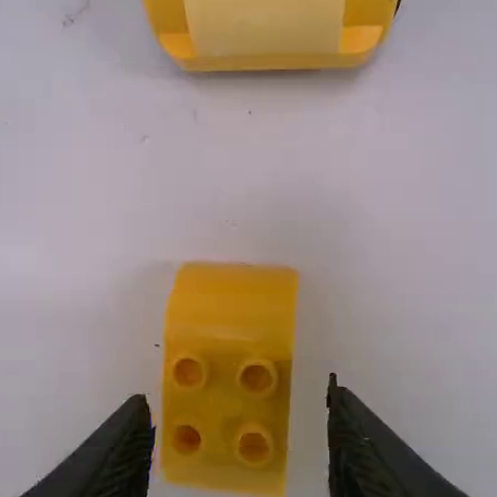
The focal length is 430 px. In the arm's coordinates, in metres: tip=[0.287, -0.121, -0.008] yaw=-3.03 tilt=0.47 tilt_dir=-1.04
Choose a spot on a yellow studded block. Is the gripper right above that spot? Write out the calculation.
Yellow studded block: pixel (231, 312)
Where the gripper would land: (241, 409)
Error right in the picture ≈ -0.003 m
Error up in the picture ≈ 0.022 m
Picture right, in the arm's axes = (cos(yaw), sin(yaw)) = (cos(-3.03), sin(-3.03)) = (-0.994, -0.111)
Picture up, in the arm's axes = (-sin(yaw), cos(yaw)) = (0.111, -0.994)
Move = error right × picture right + error up × picture up = -0.003 × (-0.994, -0.111) + 0.022 × (0.111, -0.994) = (0.005, -0.022) m
New position = tip + move = (0.287, -0.121) + (0.005, -0.022) = (0.292, -0.143) m
Length of the move = √(0.005² + (-0.022)²) = 0.023 m
Lined up (within 0.02 m)? 0.023 ≥ 0.02, so no
